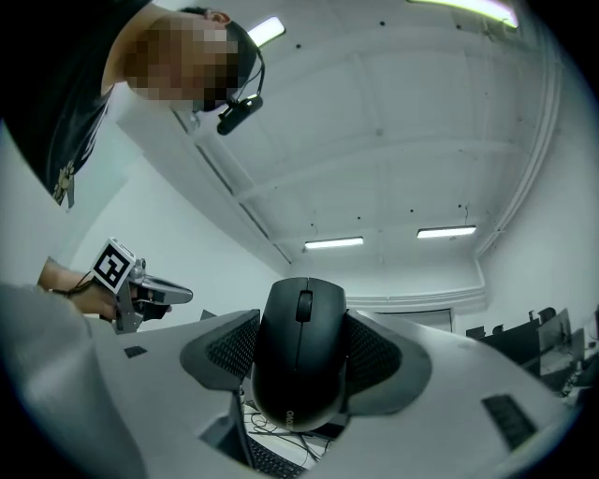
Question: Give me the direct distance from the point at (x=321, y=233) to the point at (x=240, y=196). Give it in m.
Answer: Estimated: 2.08 m.

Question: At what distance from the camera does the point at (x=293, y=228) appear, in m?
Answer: About 3.68 m.

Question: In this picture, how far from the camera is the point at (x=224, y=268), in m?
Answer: The camera is 2.43 m from the point at (x=224, y=268).

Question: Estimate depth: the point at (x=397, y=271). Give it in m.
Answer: Estimated at 3.19 m.

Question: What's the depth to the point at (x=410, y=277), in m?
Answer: The depth is 2.96 m.

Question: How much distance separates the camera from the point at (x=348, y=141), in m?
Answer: Close to 1.80 m.

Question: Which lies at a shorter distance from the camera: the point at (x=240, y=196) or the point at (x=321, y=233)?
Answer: Looks like the point at (x=240, y=196).

